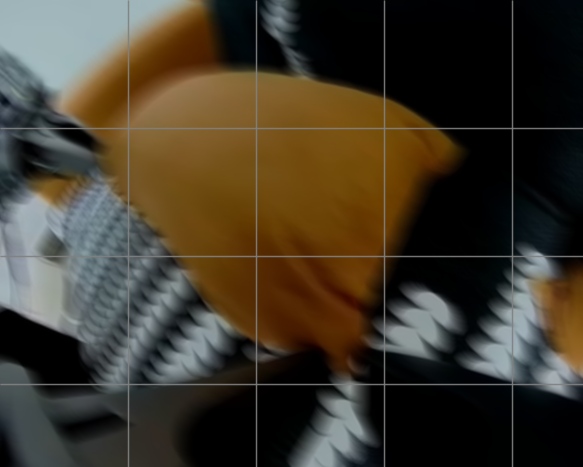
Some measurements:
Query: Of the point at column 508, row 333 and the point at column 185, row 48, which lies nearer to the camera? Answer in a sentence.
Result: Checking the point at column 508, row 333 against the point at column 185, row 48, the one with less depth is the point at column 508, row 333.
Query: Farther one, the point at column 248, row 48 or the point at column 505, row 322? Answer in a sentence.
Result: Ranking the point at column 248, row 48 and the point at column 505, row 322 by depth, the farther comes out as the point at column 248, row 48.
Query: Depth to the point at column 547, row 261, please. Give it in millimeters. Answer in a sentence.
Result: From the viewpoint of this photo, the point at column 547, row 261 is 117 mm away.
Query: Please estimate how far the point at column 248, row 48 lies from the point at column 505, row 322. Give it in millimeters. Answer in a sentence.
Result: Taking depth into account, the point at column 248, row 48 and the point at column 505, row 322 are 528 mm apart.
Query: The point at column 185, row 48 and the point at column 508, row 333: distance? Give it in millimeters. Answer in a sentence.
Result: distance from the point at column 185, row 48 to the point at column 508, row 333 is roughly 643 mm
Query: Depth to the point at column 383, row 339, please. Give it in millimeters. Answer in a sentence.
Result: Seen from the camera, the point at column 383, row 339 lies at a depth of 142 mm.
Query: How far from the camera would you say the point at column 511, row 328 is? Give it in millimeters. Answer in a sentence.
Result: The camera sees the point at column 511, row 328 at a depth of 113 mm.
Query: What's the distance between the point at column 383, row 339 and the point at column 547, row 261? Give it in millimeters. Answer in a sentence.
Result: The distance from the point at column 383, row 339 to the point at column 547, row 261 is 155 mm.
